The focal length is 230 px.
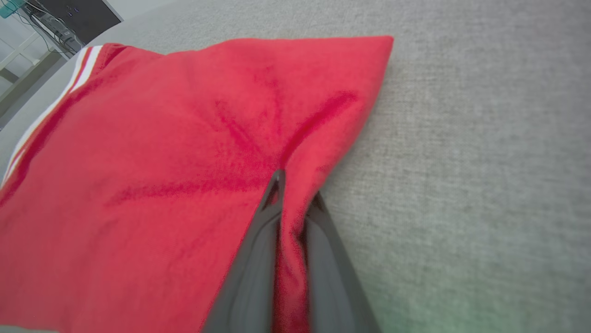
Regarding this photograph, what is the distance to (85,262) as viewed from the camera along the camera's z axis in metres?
0.094

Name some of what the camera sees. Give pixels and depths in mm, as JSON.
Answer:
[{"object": "red garment", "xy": [184, 162], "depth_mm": 100}]

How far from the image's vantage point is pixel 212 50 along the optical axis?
0.129m

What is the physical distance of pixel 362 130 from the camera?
0.096 metres

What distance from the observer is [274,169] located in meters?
0.095

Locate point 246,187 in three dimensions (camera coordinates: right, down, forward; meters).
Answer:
(-0.020, 0.010, 0.095)

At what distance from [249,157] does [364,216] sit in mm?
53

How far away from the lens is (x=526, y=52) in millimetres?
91

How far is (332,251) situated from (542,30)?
0.135 meters

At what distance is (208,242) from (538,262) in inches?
4.14

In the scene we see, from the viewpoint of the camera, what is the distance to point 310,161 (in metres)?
0.084

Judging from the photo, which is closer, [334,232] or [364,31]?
[334,232]

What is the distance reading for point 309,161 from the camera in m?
0.084

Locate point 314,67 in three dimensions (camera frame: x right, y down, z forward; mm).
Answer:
(9, -43, 101)

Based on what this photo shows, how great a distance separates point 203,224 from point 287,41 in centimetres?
9.8

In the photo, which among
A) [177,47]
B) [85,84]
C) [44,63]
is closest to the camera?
[85,84]

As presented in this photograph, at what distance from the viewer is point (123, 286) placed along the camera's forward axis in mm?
85
